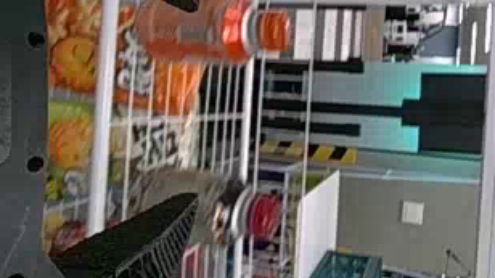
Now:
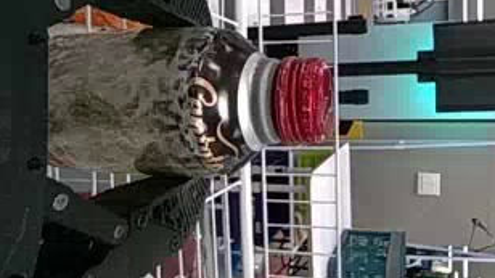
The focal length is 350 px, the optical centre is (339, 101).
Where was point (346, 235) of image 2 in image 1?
[328, 255]
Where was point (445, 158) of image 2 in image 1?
[429, 190]
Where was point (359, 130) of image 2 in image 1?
[352, 157]
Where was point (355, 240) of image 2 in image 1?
[337, 260]
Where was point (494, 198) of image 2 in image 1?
[472, 232]
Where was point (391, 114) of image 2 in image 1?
[383, 145]
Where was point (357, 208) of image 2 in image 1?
[345, 229]
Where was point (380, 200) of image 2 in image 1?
[366, 223]
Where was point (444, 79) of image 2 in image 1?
[425, 125]
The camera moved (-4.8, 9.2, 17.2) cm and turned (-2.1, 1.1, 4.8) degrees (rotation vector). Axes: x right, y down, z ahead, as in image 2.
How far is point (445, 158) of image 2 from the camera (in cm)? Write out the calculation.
Same point in image 1: (429, 190)
Lens distortion: small
Corrected for the turn = (429, 190) rotated by (2.1, -1.1, -4.8) degrees = (428, 169)
Shift in x = 428 − 445 = -17 px
Pixels from centre = 428 − 339 = 89 px
Depth = (focal length × move right − pixels from centre × move ahead) / shift = (350 × (-4.8) − 89 × 17.2) / (-17) = (-1680 − 1530.8) / (-17) = -3210.8 / (-17) = 188.9 cm
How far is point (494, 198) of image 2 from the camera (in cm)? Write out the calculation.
Same point in image 1: (472, 232)
Lens distortion: small
Corrected for the turn = (472, 232) rotated by (2.1, -1.1, -4.8) degrees = (473, 206)
Shift in x = 473 − 494 = -21 px
Pixels from centre = 473 − 339 = 134 px
Depth = (focal length × move right − pixels from centre × move ahead) / shift = (350 × (-4.8) − 134 × 17.2) / (-21) = (-1680 − 2304.8) / (-21) = -3984.8 / (-21) = 189.8 cm
